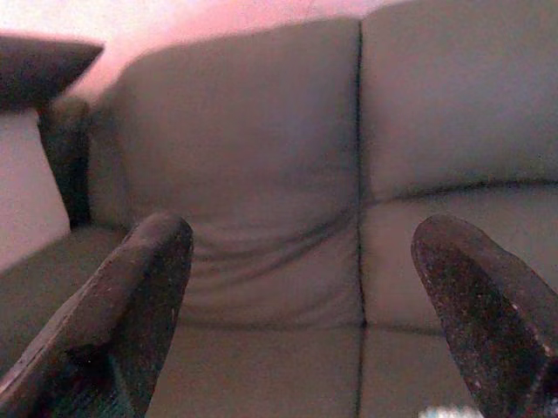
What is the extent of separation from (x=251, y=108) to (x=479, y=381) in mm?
613

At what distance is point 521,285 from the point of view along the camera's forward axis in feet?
0.222

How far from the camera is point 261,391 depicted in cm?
54.2

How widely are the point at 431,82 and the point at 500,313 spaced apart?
0.606m

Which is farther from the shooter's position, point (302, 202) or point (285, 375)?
point (302, 202)

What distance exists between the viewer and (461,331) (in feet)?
0.262

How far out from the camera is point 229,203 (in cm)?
68.1

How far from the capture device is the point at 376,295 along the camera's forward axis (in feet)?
2.177

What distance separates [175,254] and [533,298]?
0.245 feet

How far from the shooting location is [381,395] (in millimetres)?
518

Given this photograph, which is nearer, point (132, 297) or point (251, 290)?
point (132, 297)

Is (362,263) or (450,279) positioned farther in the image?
(362,263)

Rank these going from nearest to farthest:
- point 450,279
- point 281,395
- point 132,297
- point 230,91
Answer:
point 132,297 → point 450,279 → point 281,395 → point 230,91

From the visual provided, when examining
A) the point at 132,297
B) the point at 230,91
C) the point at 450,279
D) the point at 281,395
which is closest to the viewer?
the point at 132,297

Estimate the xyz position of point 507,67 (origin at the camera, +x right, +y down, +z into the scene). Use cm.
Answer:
(34.8, -21.7, 54.5)

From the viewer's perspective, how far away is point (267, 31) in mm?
661

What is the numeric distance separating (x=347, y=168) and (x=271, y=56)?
0.246 metres

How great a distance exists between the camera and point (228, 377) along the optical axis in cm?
57.6

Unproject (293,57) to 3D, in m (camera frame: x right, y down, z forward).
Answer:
(0.020, -0.268, 0.629)

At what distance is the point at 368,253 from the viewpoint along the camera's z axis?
68.5 cm

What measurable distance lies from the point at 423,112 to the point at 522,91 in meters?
0.144

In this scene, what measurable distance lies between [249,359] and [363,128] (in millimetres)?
460

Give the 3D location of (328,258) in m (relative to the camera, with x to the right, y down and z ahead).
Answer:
(0.089, 0.097, 0.687)
